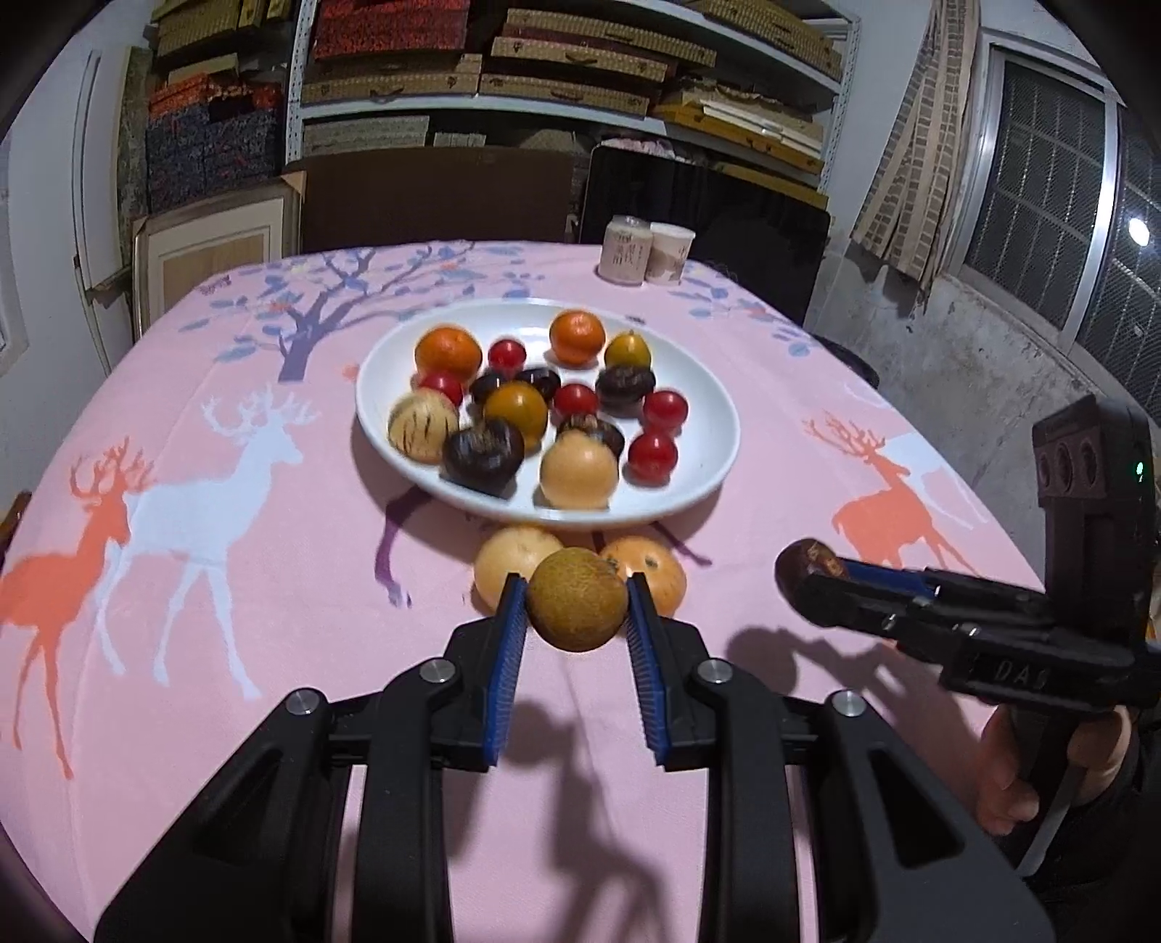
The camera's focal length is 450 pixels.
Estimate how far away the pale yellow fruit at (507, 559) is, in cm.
20.2
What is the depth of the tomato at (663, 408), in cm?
32.0
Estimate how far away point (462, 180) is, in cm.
109.2
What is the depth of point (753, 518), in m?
0.27
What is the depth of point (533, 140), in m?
1.14
